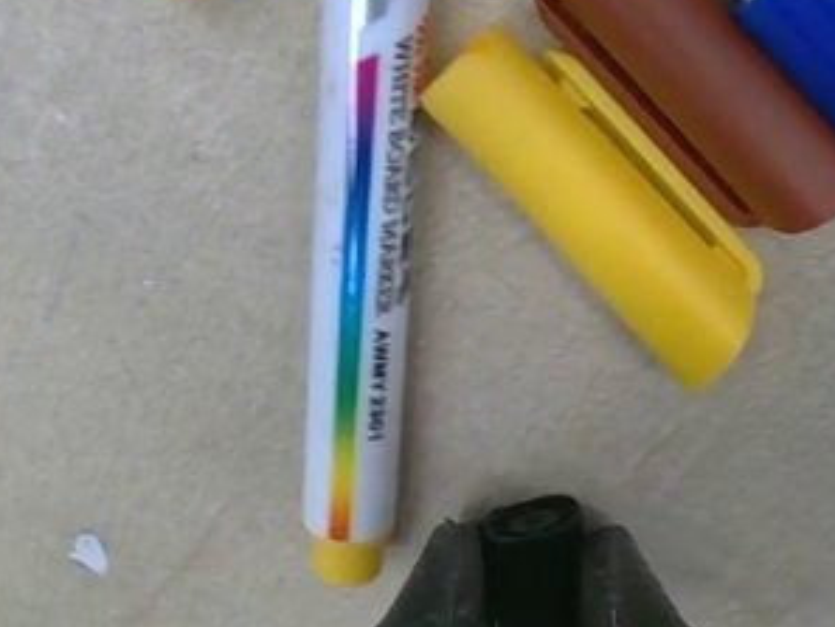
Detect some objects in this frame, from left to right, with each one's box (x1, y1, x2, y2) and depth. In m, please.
1. yellow marker cap: [312, 537, 385, 588], 0.144 m
2. yellow marker cap: [422, 28, 762, 391], 0.119 m

